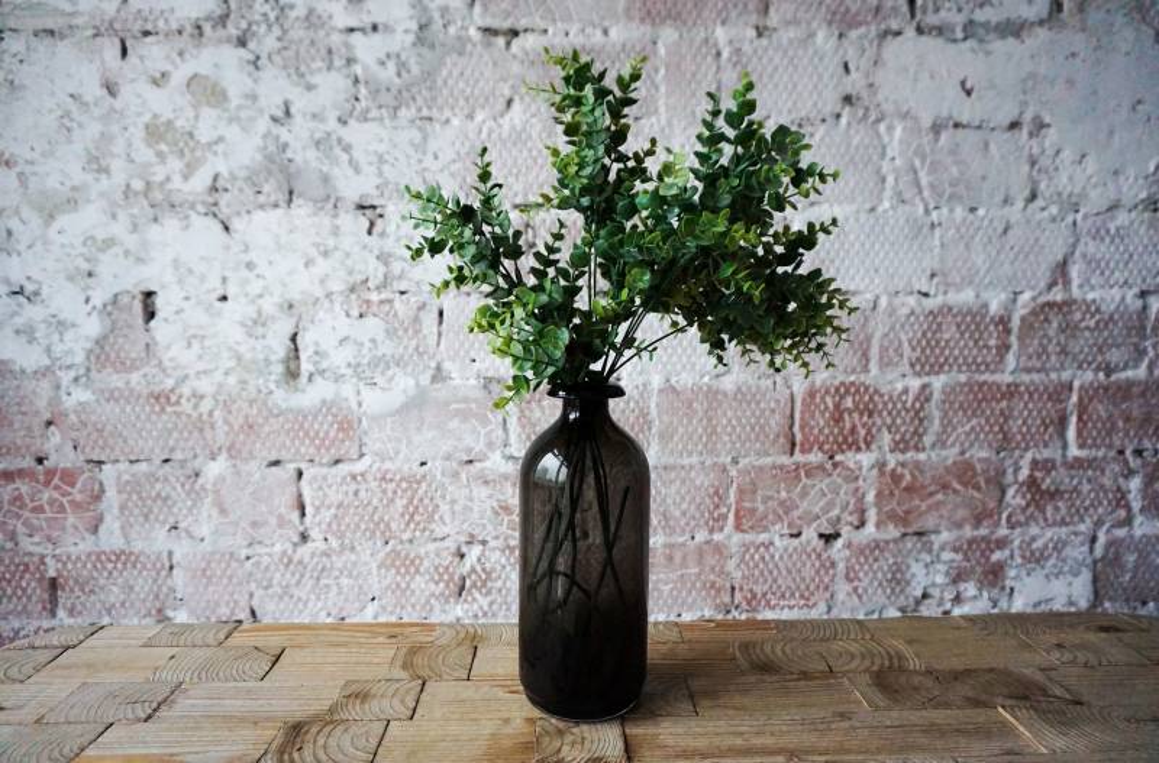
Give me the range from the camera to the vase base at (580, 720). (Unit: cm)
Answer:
93.9
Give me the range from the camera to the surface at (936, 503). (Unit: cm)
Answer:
126.0
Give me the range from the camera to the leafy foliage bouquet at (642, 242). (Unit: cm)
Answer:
85.2
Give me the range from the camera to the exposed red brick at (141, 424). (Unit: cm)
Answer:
120.7
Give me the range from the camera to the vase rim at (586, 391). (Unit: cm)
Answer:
91.4
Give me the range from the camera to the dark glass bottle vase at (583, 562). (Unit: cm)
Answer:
93.2
